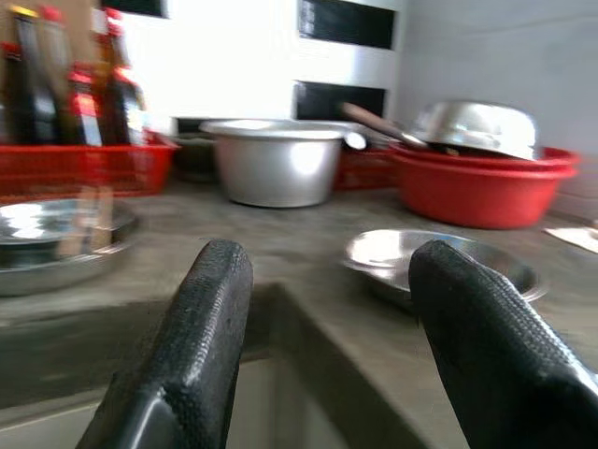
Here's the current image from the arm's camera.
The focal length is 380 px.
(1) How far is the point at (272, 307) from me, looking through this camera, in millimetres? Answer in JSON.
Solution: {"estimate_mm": 372}
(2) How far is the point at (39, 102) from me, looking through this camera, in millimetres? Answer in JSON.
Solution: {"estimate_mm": 563}
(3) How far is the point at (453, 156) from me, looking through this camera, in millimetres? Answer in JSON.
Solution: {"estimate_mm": 523}
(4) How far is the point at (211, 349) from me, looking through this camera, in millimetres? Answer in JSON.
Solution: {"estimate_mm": 61}
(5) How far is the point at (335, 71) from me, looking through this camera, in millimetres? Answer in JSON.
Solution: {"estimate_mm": 927}
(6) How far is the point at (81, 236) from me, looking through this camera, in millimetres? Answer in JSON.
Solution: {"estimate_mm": 322}
